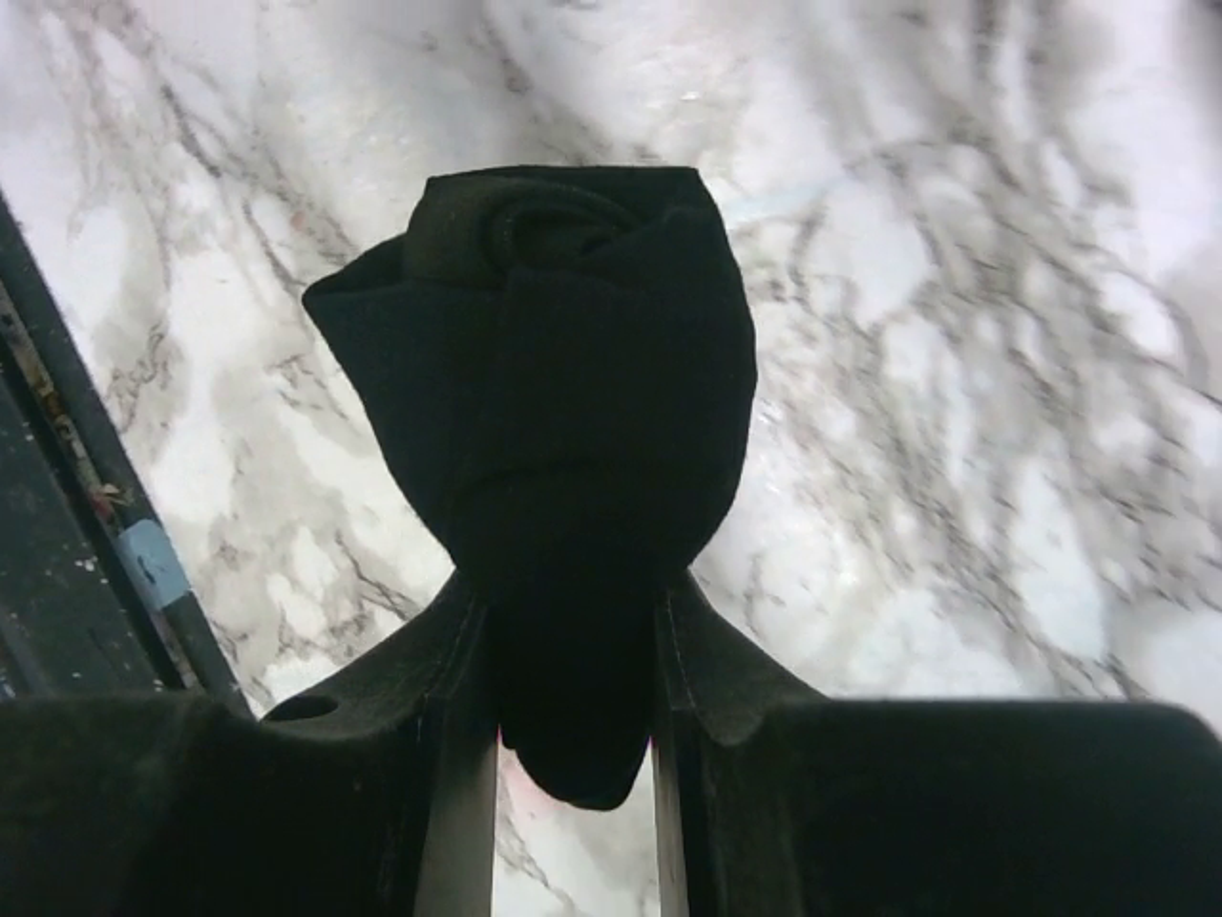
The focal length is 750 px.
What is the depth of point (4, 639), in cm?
28.0
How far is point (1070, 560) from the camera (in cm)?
24.9
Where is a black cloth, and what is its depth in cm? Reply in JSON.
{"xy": [545, 348], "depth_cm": 9.7}
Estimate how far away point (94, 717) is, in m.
0.034
